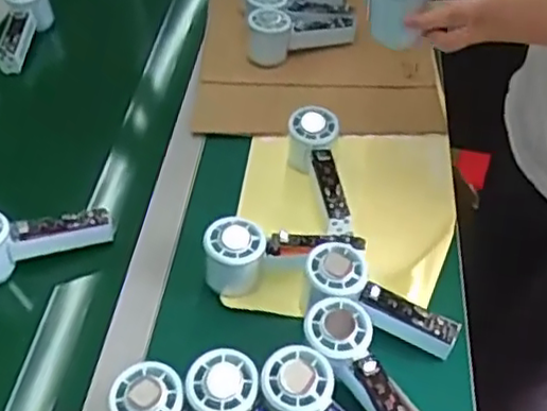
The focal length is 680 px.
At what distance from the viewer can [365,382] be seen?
1.863 feet

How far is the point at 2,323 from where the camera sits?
733 mm

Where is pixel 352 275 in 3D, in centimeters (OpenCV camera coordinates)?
(7.2, 6.3, 61.7)

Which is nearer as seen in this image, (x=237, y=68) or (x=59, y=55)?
(x=237, y=68)

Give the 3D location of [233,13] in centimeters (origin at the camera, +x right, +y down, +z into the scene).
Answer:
(-5.7, -28.0, 99.9)

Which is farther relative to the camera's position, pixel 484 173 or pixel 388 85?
pixel 484 173

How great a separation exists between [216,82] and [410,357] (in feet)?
1.461

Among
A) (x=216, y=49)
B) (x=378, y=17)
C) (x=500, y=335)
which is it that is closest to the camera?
(x=378, y=17)

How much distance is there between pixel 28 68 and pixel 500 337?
0.851m

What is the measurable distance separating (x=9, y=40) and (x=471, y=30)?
0.606 m

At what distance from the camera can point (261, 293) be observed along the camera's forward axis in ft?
2.185

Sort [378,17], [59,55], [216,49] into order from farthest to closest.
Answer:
[59,55] → [216,49] → [378,17]

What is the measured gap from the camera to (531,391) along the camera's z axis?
0.870 meters

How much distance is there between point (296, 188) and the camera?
2.584 ft

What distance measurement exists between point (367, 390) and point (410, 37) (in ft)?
1.070

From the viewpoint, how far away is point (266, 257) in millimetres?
664

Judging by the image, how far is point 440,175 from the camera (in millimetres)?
827

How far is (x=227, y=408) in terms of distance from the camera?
54.2 cm

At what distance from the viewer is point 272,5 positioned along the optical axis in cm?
90.8

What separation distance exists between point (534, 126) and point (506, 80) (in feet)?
0.734

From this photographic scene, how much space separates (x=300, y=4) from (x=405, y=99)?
0.657ft

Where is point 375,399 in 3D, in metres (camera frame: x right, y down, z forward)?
(0.084, 0.159, 0.560)

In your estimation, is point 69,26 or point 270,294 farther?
point 69,26
